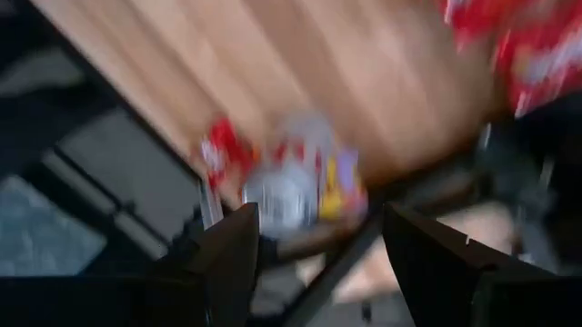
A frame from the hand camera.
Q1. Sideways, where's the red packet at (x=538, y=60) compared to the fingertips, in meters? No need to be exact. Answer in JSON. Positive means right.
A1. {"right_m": 0.17}

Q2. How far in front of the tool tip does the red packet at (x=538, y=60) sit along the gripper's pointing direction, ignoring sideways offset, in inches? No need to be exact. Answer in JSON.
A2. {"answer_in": 5}

